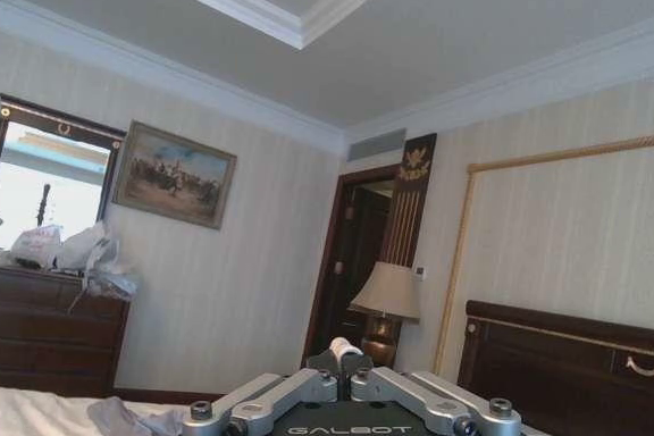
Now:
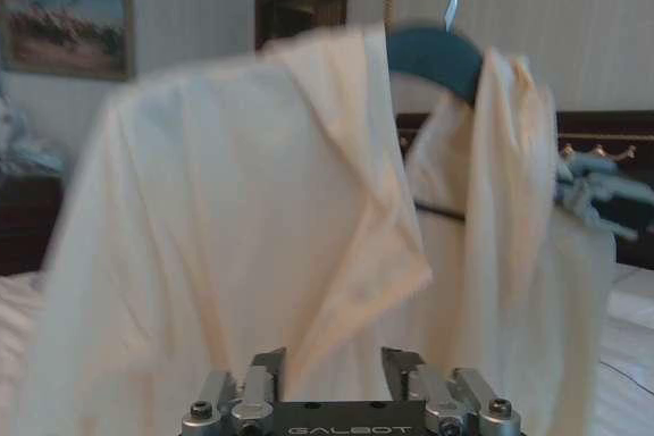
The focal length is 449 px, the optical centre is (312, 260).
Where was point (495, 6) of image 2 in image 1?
[574, 220]
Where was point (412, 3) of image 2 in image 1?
[490, 205]
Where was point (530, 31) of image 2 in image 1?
[612, 247]
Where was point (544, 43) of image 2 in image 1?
[627, 260]
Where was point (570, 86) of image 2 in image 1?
out of view
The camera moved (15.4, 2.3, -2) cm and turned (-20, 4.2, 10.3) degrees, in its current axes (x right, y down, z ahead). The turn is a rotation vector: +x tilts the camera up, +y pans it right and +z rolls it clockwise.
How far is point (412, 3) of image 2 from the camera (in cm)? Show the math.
Match in image 1: (490, 205)
Lens distortion: small
Corrected for the turn = (490, 205) rotated by (20, -4.2, -10.3) degrees = (444, 3)
Disparity in x = 444 - 412 = 32 px
Pixels from centre = 444 - 312 = 132 px
Depth = (focal length * move right - pixels from centre * move ahead) / disparity = (449 * 15.4 - 132 * (-2)) / 32 = (6914.6 - (-264)) / 32 = 7178.6 / 32 = 224.3 cm
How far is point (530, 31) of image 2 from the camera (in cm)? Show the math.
Match in image 1: (612, 247)
Lens distortion: small
Corrected for the turn = (612, 247) rotated by (20, -4.2, -10.3) degrees = (570, 32)
Disparity in x = 570 - 530 = 40 px
Pixels from centre = 570 - 312 = 258 px
Depth = (focal length * move right - pixels from centre * move ahead) / disparity = (449 * 15.4 - 258 * (-2)) / 40 = (6914.6 - (-516)) / 40 = 7430.6 / 40 = 185.8 cm
